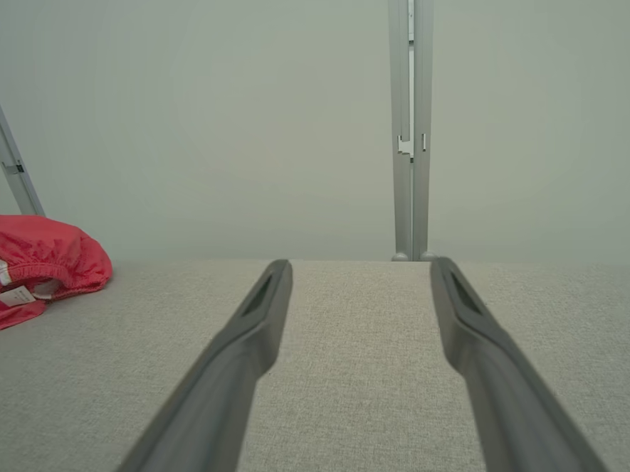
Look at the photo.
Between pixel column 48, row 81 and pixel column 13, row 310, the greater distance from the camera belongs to pixel column 48, row 81.
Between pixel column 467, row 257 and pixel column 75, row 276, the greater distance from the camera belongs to pixel column 467, row 257.
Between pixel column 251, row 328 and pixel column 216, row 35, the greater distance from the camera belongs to pixel column 216, row 35.
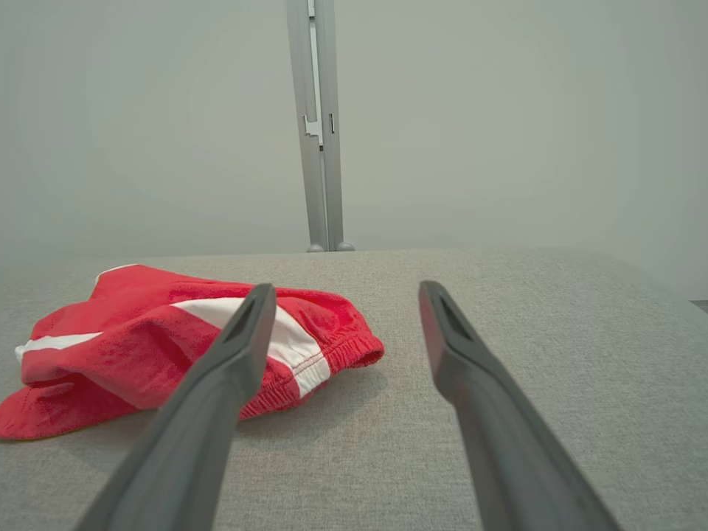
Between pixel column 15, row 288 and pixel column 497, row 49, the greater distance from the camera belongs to pixel column 497, row 49.
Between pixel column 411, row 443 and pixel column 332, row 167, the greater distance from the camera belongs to pixel column 332, row 167.
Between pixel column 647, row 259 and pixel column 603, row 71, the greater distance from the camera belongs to pixel column 647, row 259.
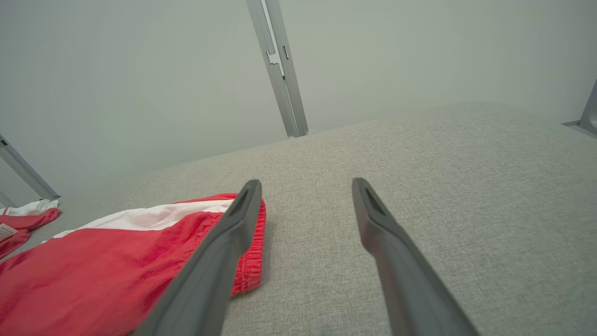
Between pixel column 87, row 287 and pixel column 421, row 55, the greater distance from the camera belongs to pixel column 421, row 55.
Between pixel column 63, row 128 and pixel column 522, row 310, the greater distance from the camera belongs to pixel column 63, row 128.
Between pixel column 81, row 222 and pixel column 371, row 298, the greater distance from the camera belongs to pixel column 81, row 222.
